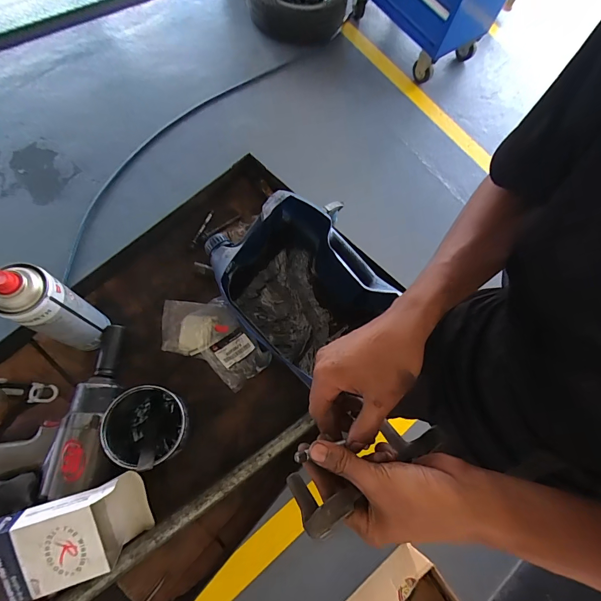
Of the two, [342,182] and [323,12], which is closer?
[342,182]

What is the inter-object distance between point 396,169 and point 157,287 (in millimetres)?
1663

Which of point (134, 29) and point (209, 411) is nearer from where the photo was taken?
point (209, 411)

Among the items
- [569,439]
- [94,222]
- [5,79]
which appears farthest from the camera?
[5,79]

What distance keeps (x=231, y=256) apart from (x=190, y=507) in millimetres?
363

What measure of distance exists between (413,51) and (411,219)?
1.268 meters

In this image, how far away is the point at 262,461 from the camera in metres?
0.507

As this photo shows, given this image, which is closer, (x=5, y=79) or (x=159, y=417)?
(x=159, y=417)

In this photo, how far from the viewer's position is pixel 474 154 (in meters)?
2.014

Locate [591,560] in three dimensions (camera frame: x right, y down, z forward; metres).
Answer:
(0.212, 0.190, 0.242)

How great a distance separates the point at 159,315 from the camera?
60.0 cm

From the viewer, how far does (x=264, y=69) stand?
2088mm

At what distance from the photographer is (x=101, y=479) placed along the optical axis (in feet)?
1.473

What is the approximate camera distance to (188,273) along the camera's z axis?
60.7cm

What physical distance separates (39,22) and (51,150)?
0.699 meters

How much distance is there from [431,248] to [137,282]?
1.867 m

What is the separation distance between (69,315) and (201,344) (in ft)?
0.617

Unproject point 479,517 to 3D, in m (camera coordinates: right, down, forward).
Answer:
(0.137, 0.167, 0.257)

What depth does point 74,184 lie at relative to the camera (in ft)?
5.204

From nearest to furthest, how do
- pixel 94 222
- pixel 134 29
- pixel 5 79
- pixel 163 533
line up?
pixel 163 533
pixel 94 222
pixel 5 79
pixel 134 29

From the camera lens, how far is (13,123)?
1560 millimetres

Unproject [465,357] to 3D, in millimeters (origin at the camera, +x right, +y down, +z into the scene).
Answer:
(256, 89, 525)

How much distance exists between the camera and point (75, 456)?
45.3cm
